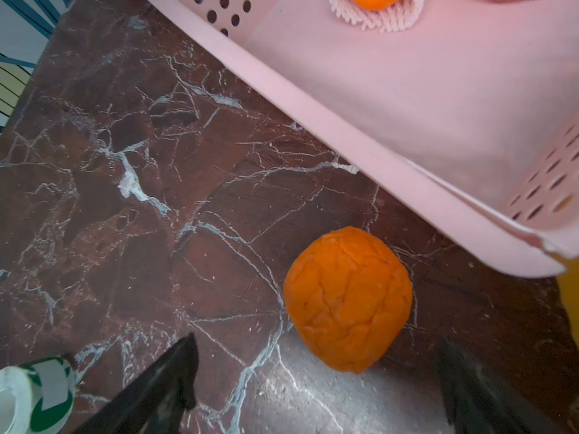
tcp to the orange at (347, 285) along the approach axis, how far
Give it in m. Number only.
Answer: 0.020
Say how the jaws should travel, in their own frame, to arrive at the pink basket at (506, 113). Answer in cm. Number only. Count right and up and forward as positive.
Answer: [12.1, 6.5, 10.7]
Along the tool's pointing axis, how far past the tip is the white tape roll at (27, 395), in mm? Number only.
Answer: 37
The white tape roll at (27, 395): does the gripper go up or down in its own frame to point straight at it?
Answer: down
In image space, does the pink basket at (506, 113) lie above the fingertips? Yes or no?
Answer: Yes
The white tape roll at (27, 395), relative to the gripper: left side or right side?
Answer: left
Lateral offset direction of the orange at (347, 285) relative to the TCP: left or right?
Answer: right
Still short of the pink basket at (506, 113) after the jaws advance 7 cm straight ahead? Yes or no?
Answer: Yes
